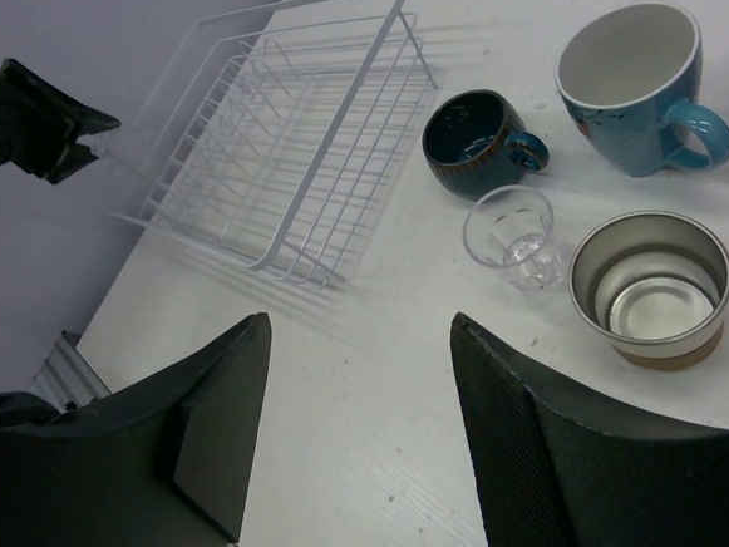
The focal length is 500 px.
(1) If you swept your gaze across the photo from one side edge to the other, which edge, right or left, should you start from to reach the cup as early as possible?
Solution: right
(2) Hit the cup sideways toward the farthest side edge of the frame. Which way is that, left or right?
Solution: left
